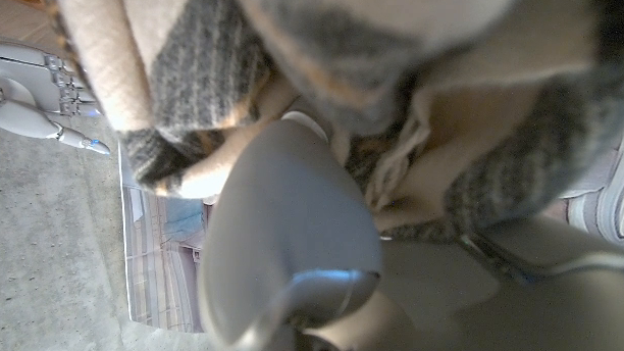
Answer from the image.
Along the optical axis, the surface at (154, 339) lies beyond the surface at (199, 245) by 0.148 m.
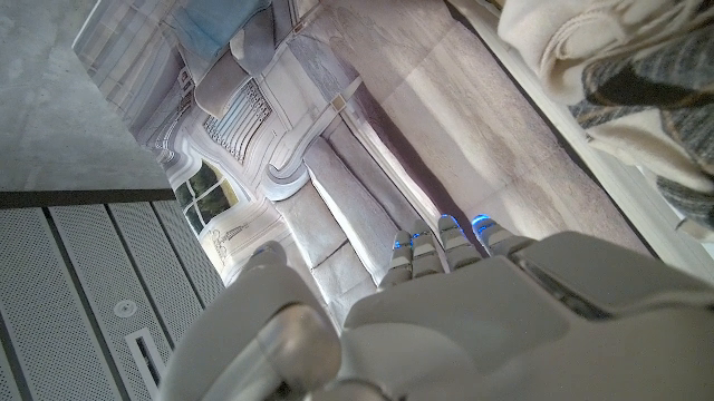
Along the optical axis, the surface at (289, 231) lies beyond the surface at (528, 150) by 0.281 m.
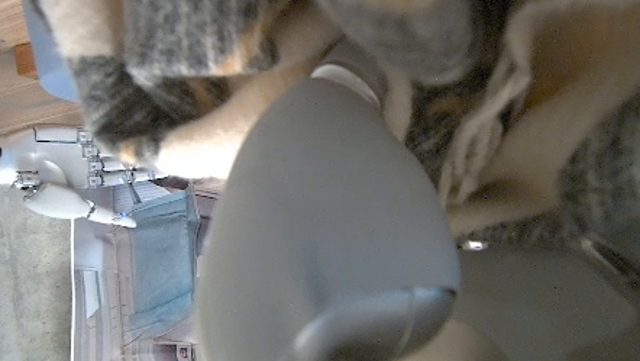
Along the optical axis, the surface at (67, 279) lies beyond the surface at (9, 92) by 0.344 m.
